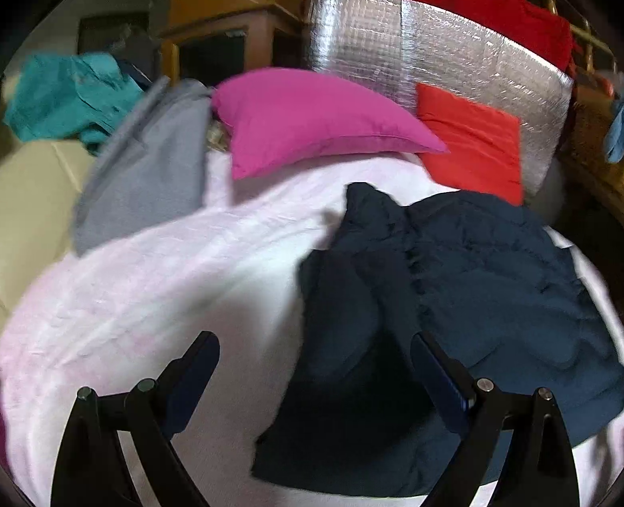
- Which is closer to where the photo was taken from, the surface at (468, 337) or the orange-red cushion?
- The surface at (468, 337).
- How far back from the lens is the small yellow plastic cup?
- Small yellow plastic cup not found.
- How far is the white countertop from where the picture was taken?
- No white countertop in this image.
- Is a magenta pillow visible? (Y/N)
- Y.
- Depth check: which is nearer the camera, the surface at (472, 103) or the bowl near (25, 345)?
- No bowl visible.
